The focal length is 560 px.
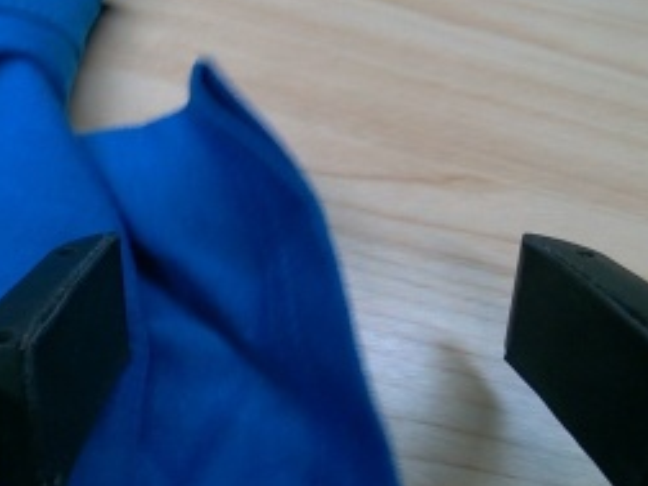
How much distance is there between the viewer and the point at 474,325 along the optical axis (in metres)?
0.12

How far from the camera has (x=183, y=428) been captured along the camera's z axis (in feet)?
0.28

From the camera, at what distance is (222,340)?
9.4 centimetres

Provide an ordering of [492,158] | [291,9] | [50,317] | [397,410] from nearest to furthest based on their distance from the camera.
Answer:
[50,317], [397,410], [492,158], [291,9]

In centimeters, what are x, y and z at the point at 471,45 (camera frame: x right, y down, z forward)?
(4.2, -5.6, 16.2)

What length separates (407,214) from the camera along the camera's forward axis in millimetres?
131

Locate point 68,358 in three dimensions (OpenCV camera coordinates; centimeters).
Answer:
(-3.3, 1.5, 6.9)

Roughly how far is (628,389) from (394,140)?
8.6 centimetres

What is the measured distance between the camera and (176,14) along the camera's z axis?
0.519 feet

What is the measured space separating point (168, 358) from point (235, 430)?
16mm

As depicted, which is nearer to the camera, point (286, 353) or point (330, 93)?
point (286, 353)

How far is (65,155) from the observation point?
0.10 meters

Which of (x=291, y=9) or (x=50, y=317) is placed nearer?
(x=50, y=317)

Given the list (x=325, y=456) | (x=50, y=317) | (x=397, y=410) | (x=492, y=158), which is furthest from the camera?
(x=492, y=158)

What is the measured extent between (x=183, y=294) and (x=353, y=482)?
41 millimetres

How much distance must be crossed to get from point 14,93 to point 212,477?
0.09 metres

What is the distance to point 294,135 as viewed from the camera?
0.14 metres

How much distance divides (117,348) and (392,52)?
0.372 feet

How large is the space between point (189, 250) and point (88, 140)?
0.04 meters

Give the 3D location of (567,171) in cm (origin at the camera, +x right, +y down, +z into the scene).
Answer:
(5.9, -1.8, 14.2)

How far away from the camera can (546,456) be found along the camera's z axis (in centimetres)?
10.9

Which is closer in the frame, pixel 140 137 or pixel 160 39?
pixel 140 137

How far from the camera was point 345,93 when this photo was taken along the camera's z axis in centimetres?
14.8
